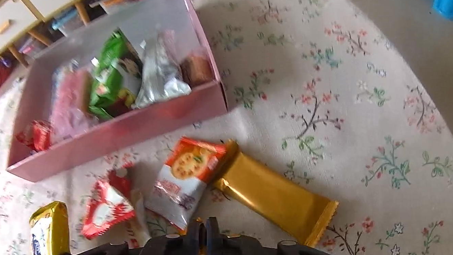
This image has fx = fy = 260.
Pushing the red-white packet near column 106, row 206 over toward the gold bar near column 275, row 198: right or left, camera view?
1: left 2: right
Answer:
2
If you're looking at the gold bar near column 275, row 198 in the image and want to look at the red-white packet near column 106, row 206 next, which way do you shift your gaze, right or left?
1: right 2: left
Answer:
2
